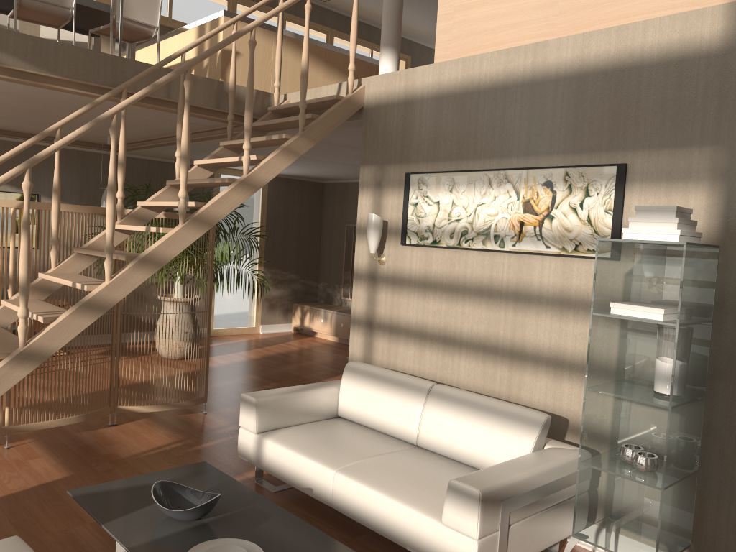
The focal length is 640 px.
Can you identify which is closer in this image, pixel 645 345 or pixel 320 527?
pixel 645 345

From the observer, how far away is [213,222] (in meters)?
3.89

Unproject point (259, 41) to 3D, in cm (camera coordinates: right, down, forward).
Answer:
(-108, -235, 639)

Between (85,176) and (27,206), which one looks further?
(85,176)

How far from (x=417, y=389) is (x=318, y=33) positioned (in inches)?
303

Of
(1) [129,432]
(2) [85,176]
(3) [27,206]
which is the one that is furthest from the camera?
(2) [85,176]

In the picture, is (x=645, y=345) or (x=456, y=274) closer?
(x=645, y=345)

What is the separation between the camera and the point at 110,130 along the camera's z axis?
345 centimetres

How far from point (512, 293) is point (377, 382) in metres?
0.97

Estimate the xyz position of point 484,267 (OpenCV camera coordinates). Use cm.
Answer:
(70, -5, 386)

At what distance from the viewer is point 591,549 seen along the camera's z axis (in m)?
3.29

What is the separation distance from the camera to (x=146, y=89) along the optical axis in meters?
3.56

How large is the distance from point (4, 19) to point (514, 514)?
246 inches

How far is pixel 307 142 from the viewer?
4.33 meters

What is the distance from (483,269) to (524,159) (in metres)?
0.69

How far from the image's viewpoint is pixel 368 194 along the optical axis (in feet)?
15.1

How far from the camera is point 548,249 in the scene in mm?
3523

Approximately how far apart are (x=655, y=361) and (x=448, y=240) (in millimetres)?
1652

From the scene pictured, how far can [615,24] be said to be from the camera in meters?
3.46

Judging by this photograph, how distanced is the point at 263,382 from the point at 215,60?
127 inches

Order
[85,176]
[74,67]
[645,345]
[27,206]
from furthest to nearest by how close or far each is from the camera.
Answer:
[85,176], [74,67], [27,206], [645,345]

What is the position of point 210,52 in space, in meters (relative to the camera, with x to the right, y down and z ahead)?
(-0.94, -1.34, 3.80)

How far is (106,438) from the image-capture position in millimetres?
4534
